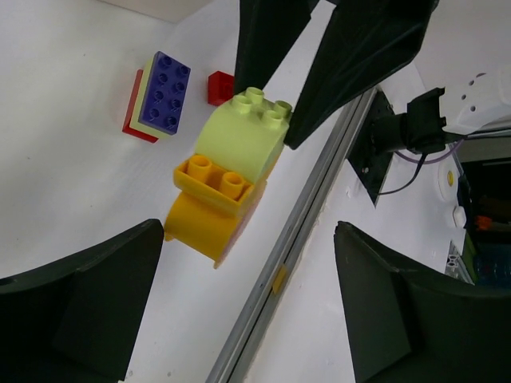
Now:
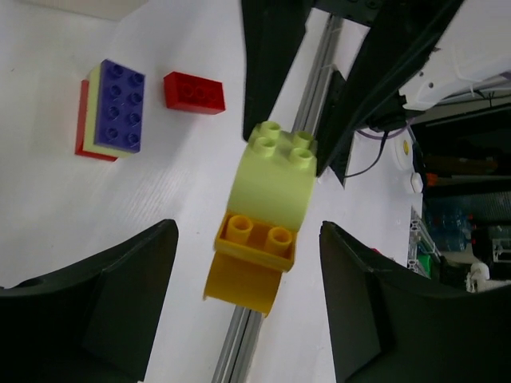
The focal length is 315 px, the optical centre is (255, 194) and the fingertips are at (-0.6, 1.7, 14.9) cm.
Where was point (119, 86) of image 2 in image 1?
[166, 75]
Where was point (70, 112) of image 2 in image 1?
[124, 95]
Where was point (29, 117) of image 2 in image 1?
[91, 95]
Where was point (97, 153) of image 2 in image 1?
[140, 132]
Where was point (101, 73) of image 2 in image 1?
[153, 62]
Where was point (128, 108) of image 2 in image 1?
[171, 94]
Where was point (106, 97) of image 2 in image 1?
[154, 82]
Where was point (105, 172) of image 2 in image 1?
[145, 151]
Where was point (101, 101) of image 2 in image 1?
[149, 85]
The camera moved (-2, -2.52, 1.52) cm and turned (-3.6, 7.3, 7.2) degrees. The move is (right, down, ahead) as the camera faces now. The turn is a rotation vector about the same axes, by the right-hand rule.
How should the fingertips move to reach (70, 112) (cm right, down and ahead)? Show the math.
Match in image 1: (124, 95)
Lens distortion: small
Corrected for the turn = (124, 95) rotated by (3.6, -7.3, -7.2) degrees = (56, 87)
Shift in y = 87 - 112 = -25 px
Pixels from centre = 87 - 194 = -107 px
Depth = (focal length × move down - pixels from centre × move ahead) / shift = (315 × (-2.52) - (-107) × 1.52) / (-25) = (-793.8 - (-162.64)) / (-25) = -631.16 / (-25) = 25.2 cm
Right of the camera ≈ -15.0 cm
Down from the camera ≈ -6.6 cm
Offset = (right, down, depth) - fingertips = (-15.0, -6.6, 25.2) - (-0.6, 1.7, 14.9) = (-14.4, -8.3, 10.3) cm
Between the fingers? no
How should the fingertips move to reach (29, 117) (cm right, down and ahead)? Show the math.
Match in image 1: (91, 95)
Lens distortion: small
Corrected for the turn = (91, 95) rotated by (3.6, -7.3, -7.2) degrees = (18, 90)
Shift in y = 90 - 117 = -27 px
Pixels from centre = 90 - 194 = -104 px
Depth = (focal length × move down - pixels from centre × move ahead) / shift = (315 × (-2.52) - (-104) × 1.52) / (-27) = (-793.8 - (-158.08)) / (-27) = -635.72 / (-27) = 23.5 cm
Right of the camera ≈ -17.1 cm
Down from the camera ≈ -5.8 cm
Offset = (right, down, depth) - fingertips = (-17.1, -5.8, 23.5) - (-0.6, 1.7, 14.9) = (-16.5, -7.5, 8.6) cm
Between the fingers? no
